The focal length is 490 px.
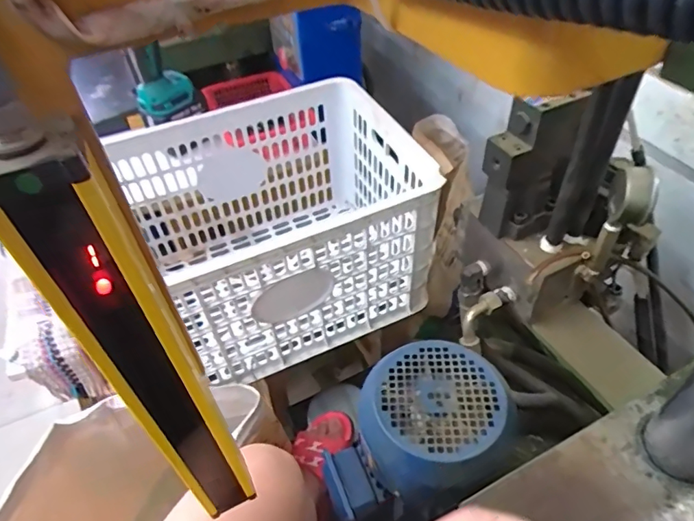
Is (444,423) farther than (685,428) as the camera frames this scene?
Yes

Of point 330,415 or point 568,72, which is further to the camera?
point 330,415

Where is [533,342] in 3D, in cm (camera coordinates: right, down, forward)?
(41.3, 18.2, 107.8)

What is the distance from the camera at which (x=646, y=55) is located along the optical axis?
0.117 metres

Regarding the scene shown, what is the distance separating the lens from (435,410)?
0.578m

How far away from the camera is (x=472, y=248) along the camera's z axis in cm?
78.8

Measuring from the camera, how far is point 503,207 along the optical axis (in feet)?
2.076

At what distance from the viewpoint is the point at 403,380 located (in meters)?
0.611

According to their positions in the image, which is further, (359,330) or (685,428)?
(359,330)

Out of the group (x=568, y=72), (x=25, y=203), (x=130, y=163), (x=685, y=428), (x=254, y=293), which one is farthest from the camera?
(x=130, y=163)

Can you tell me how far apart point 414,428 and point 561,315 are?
291 mm

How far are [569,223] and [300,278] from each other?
36.1cm

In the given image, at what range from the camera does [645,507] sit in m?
0.334

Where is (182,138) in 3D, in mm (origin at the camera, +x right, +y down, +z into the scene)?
(-274, -203, 810)

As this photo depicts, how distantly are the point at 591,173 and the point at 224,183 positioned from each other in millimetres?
621

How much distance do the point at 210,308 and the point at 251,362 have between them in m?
0.176

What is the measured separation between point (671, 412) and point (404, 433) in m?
0.289

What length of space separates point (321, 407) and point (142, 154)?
557 millimetres

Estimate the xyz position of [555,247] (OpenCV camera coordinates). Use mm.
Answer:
(278, -17, 645)

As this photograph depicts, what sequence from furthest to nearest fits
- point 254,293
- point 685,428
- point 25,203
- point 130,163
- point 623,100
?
point 130,163, point 254,293, point 623,100, point 685,428, point 25,203

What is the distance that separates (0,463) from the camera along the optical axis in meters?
1.453

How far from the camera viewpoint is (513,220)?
64.2 centimetres

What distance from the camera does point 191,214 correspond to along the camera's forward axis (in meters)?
0.933
